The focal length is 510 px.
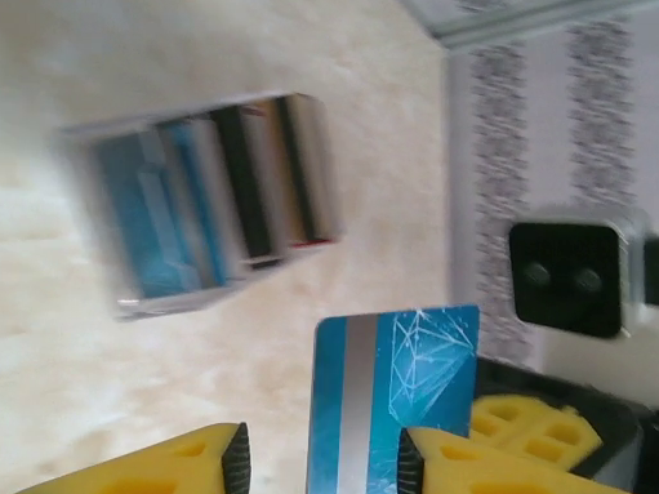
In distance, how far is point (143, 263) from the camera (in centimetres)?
27.0

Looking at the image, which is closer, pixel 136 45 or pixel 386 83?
pixel 136 45

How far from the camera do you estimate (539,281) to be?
181 mm

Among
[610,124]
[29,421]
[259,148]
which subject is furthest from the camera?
[610,124]

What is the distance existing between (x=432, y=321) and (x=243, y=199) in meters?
0.178

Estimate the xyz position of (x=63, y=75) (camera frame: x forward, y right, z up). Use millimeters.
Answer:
(254, -134, 86)

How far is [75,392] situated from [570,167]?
2.223ft

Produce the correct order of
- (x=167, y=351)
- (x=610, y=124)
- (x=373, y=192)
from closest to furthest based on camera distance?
(x=167, y=351)
(x=373, y=192)
(x=610, y=124)

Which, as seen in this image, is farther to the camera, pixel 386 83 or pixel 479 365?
pixel 386 83

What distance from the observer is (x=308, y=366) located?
1.423ft

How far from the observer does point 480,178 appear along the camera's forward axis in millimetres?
773

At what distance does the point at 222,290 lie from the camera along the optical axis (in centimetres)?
27.1

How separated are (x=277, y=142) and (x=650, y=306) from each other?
0.665 ft

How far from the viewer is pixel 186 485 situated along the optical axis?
6.6 cm

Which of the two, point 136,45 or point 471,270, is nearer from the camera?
point 136,45

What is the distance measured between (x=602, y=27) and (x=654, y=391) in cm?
68.1

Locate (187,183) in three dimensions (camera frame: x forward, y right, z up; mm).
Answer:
(254, -71, 31)

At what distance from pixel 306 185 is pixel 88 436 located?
18.2cm

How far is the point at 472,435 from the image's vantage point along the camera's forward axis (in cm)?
15.3

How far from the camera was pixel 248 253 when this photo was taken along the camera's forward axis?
0.927ft

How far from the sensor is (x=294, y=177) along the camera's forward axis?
301mm

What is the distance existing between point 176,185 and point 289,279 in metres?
0.176

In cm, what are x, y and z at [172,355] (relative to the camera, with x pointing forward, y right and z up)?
(30.6, -9.6, -6.6)
